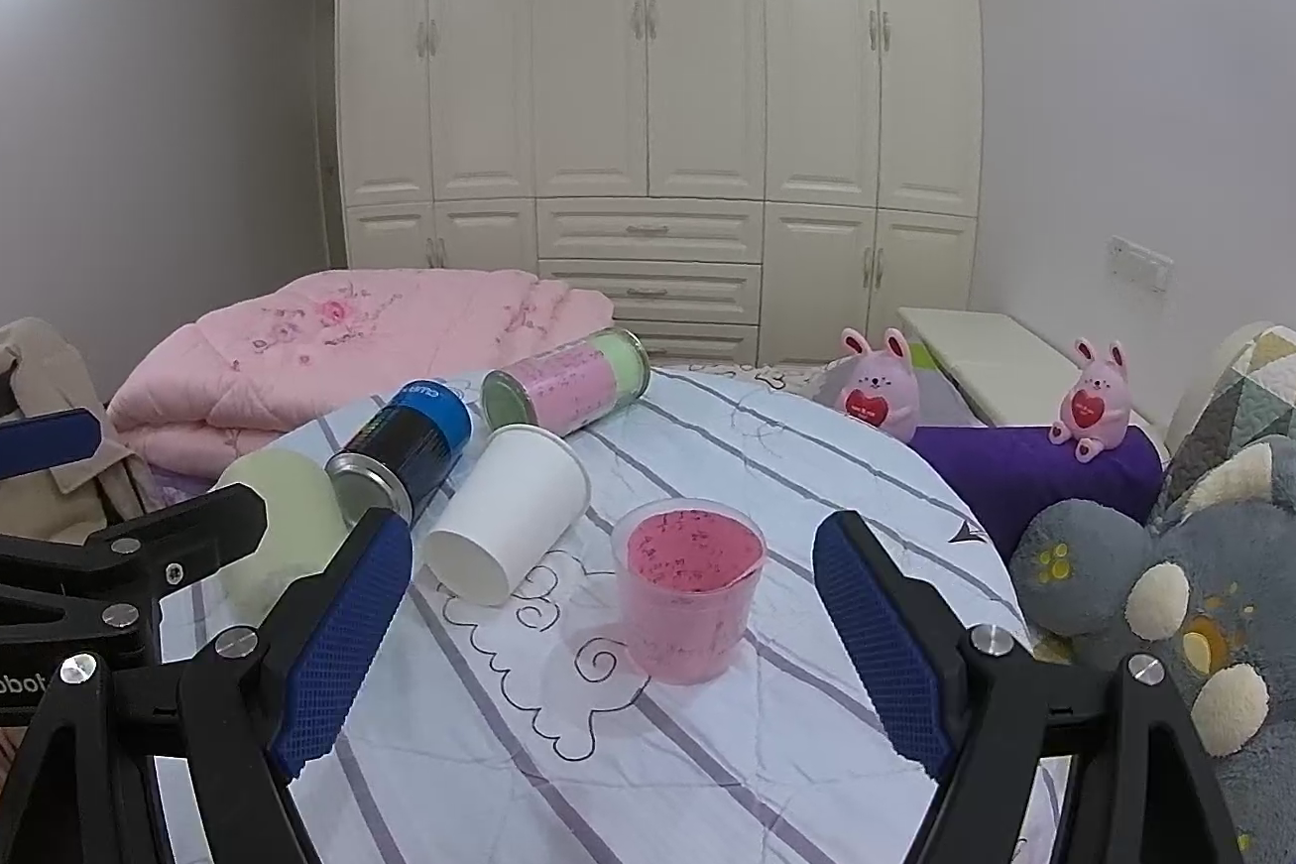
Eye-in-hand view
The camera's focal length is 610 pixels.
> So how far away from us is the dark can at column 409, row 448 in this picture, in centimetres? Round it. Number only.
36
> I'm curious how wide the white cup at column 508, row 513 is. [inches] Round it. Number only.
2
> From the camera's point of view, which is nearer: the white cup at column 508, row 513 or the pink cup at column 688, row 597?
pink cup
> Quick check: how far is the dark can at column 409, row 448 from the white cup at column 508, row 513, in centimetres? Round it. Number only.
10
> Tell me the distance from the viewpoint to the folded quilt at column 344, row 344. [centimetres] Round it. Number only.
113
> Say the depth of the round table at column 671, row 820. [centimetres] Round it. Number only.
18
